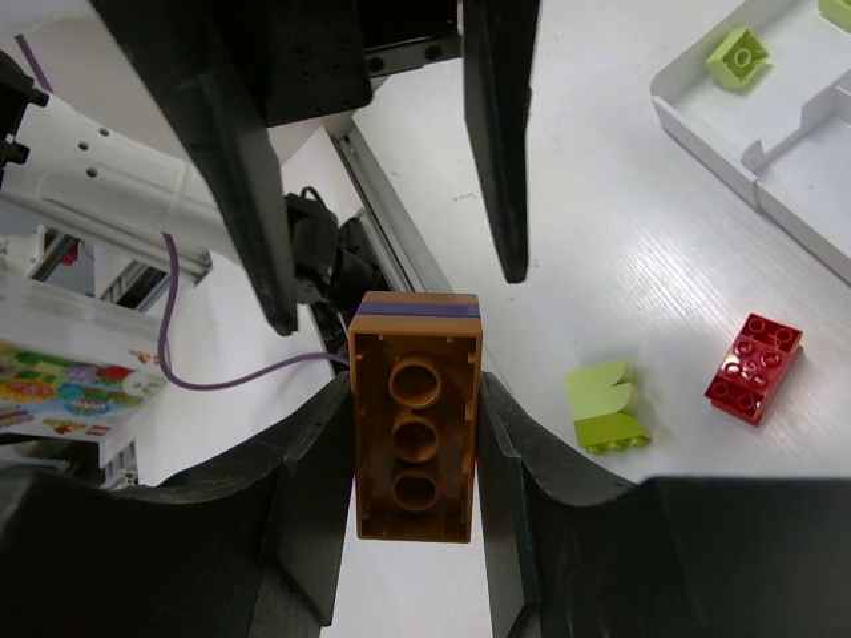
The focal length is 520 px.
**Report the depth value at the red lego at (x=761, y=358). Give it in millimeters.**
325 millimeters.

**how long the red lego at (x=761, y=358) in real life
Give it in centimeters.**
6.5 centimeters.

